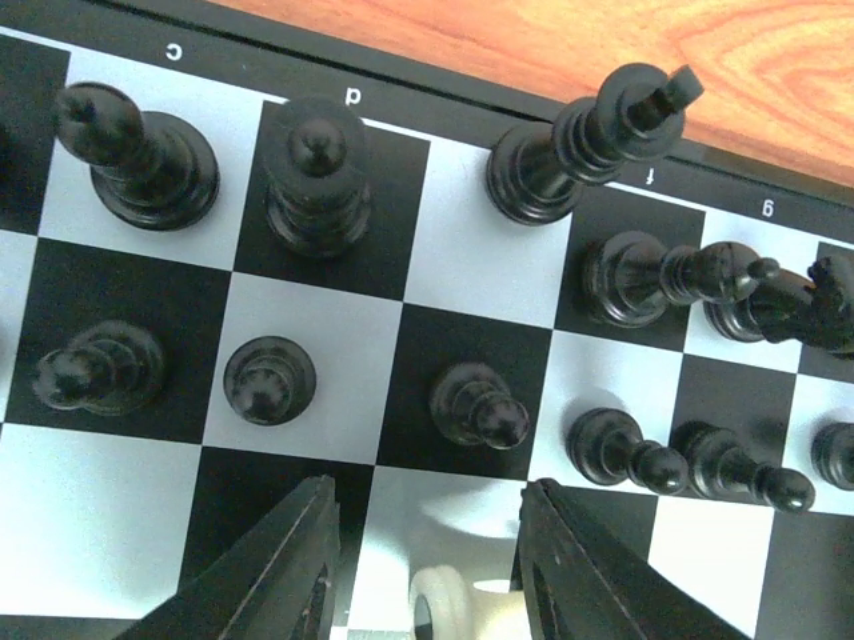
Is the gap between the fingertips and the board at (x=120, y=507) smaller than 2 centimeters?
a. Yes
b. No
b
